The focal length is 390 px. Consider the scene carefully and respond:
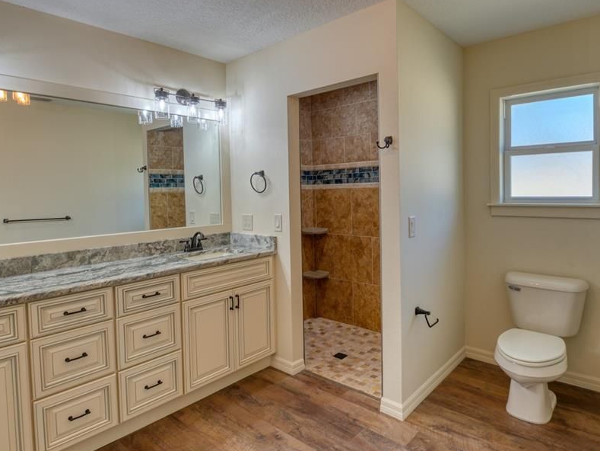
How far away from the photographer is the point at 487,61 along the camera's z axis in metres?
2.73

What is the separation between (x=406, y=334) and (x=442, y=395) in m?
0.57

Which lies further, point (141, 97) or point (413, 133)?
point (141, 97)

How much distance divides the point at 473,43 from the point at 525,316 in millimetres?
1959

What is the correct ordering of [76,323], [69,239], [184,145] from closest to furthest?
[76,323]
[69,239]
[184,145]

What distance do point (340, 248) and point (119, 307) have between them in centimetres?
225

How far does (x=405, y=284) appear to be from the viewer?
224 cm

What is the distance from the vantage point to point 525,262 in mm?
2630

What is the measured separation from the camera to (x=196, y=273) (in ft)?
8.02

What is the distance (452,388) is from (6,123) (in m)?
3.14

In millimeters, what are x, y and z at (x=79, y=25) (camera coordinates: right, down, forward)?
(-1327, -1208, 2437)

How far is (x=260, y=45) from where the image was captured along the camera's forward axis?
2818 millimetres

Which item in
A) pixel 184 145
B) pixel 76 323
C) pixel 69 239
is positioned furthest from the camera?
pixel 184 145

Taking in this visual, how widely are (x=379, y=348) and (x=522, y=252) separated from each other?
4.55 feet

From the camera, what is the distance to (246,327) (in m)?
2.75

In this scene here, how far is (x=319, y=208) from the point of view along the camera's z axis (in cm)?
403

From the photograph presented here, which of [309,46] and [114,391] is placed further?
[309,46]

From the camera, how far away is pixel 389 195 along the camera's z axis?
2.21m

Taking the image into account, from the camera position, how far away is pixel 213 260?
2520 mm

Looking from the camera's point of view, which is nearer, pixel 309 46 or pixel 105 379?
pixel 105 379

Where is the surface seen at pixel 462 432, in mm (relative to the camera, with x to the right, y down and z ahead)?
(901, 1139, 2070)

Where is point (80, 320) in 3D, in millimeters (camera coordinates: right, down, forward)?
(-1077, 469, 1979)

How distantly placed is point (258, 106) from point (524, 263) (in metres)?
2.25
